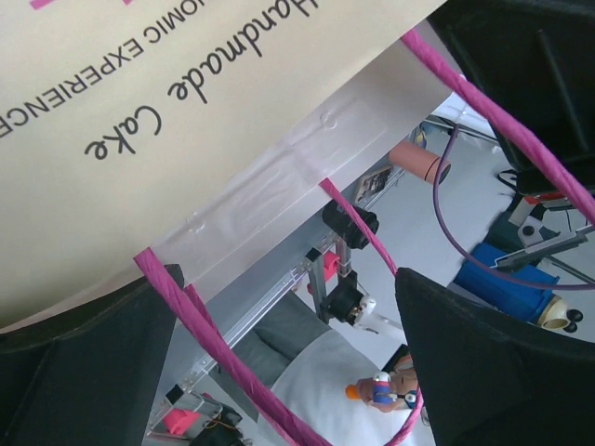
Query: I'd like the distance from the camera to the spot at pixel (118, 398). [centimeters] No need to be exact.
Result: Somewhere near 10 cm.
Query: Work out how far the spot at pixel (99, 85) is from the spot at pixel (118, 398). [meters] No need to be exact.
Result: About 0.08 m apart.
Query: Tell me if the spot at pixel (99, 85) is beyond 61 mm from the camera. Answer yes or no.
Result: Yes
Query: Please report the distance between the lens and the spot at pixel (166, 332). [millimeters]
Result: It's about 132 mm away.
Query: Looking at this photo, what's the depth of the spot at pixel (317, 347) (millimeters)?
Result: Close to 1123 mm.
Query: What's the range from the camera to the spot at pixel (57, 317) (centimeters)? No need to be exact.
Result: About 9 cm from the camera.
